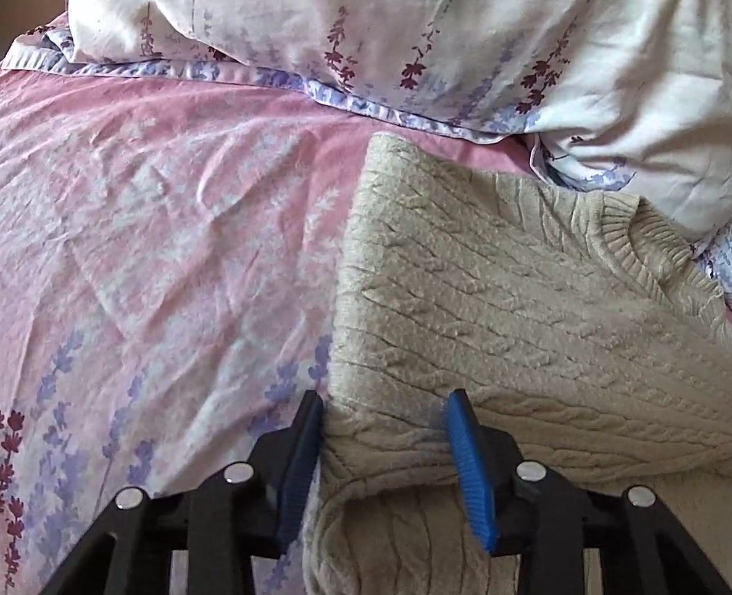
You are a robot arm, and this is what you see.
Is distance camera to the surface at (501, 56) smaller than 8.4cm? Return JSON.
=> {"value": false}
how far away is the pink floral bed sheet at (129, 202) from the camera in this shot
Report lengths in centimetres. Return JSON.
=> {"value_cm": 14.2}
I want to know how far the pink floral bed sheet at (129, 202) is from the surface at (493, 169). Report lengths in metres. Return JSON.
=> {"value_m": 0.197}
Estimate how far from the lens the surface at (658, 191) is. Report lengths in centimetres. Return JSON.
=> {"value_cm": 18.4}
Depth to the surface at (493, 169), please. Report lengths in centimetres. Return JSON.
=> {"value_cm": 21.1}
